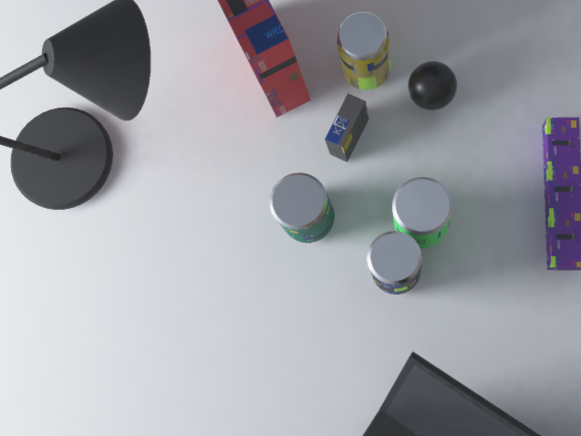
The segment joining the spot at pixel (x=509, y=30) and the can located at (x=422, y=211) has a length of 12.9 in.
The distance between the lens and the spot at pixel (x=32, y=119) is 49.2 in.
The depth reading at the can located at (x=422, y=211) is 40.5 in.
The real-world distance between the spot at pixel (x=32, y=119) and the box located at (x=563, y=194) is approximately 30.2 in.
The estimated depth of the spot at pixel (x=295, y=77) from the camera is 43.0 in.
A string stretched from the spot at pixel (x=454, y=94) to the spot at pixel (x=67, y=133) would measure 21.9 in.
